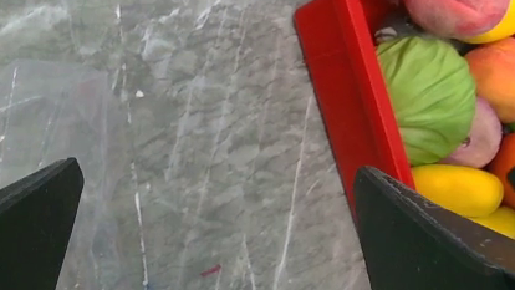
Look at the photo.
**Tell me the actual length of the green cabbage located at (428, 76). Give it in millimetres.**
Maybe 87 millimetres.

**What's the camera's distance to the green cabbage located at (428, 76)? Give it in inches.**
13.2 inches or so.

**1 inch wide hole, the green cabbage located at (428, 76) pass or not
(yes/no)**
No.

